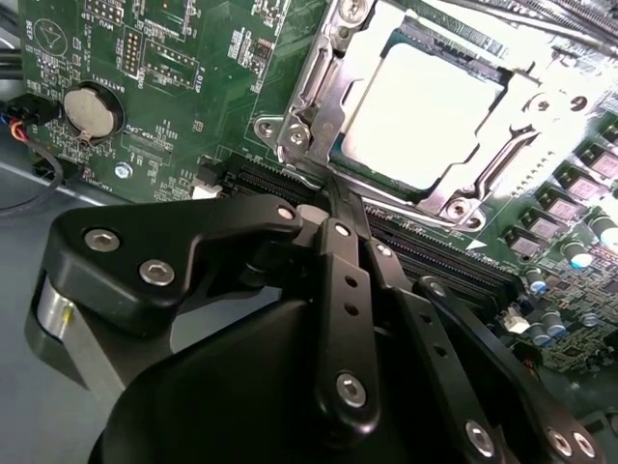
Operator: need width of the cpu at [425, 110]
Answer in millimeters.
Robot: approximately 44 mm
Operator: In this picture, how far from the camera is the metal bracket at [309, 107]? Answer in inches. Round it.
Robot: approximately 5 in
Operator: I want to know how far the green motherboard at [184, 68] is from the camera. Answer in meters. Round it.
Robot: approximately 0.14 m
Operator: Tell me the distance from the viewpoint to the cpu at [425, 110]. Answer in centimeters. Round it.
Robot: approximately 13 cm
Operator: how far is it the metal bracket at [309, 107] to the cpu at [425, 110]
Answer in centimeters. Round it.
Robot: approximately 4 cm
